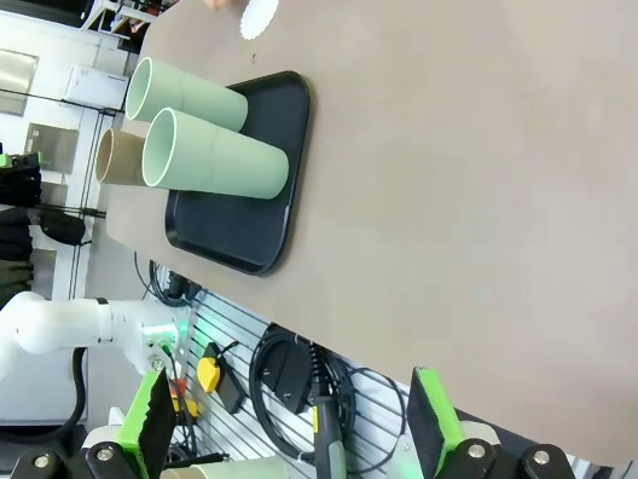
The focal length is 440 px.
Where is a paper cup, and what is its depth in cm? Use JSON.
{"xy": [193, 154], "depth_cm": 43.5}
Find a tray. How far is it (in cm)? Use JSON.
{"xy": [238, 232], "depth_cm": 60.1}
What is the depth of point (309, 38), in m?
0.52
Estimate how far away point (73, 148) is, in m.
3.94
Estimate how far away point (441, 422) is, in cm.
10.5
